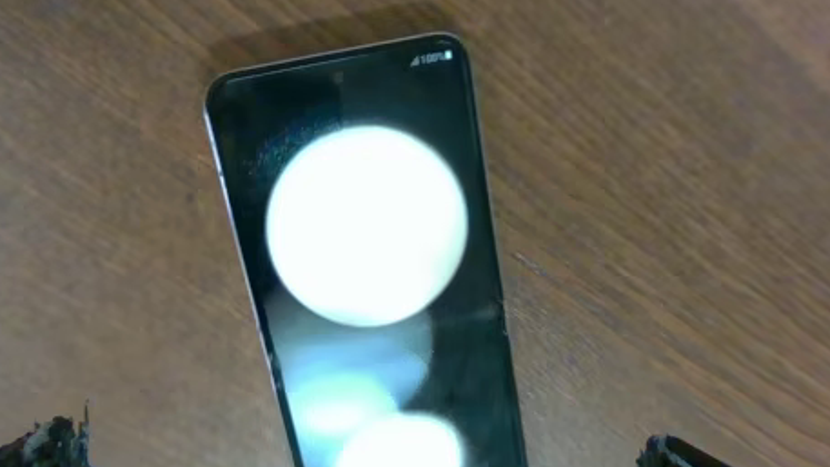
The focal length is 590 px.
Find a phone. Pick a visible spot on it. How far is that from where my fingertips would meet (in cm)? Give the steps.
Where the fingertips would meet: pixel (367, 464), depth: about 9.5 cm
Phone: pixel (345, 142), depth: about 17.9 cm
Ahead = object depth - fingertip depth = 17.9 - 9.5 = 8.4 cm
Right of the fingertips: about -0.7 cm
Down from the fingertips: about -6.8 cm
Straight-line distance = sqrt(ahead^2 + right^2 + down^2) = sqrt(8.4^2 + (-0.7)^2 + (-6.8)^2) = 10.8 cm
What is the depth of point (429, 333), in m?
0.193
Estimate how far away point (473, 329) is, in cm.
19.6
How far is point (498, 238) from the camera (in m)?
0.199
